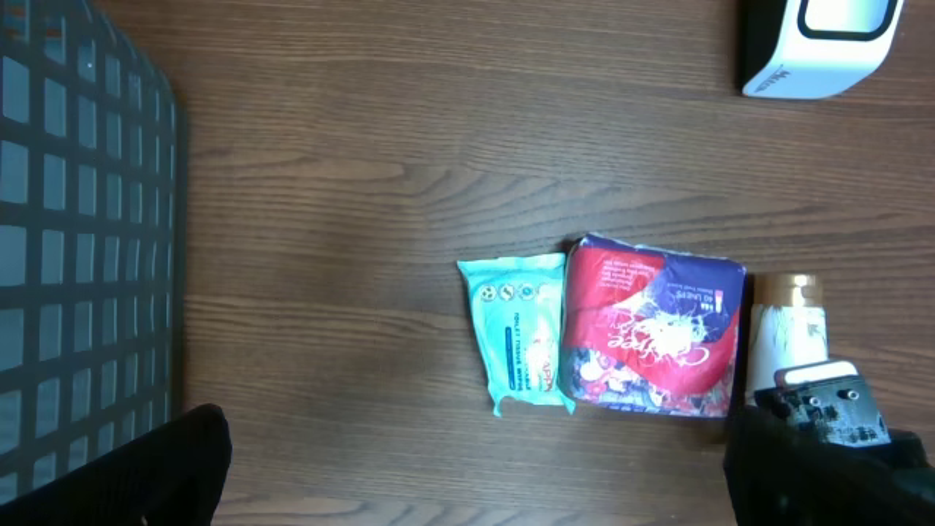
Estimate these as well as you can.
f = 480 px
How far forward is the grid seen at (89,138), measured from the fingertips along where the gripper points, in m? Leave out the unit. 0.189
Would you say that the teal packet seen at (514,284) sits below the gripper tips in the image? no
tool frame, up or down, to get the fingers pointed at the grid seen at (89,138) up
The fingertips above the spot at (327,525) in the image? yes
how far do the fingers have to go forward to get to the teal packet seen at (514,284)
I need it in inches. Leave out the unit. 10.3
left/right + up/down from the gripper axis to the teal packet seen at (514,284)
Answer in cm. right: 3.6, down: 10.8
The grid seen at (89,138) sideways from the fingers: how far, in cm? left: 20.7
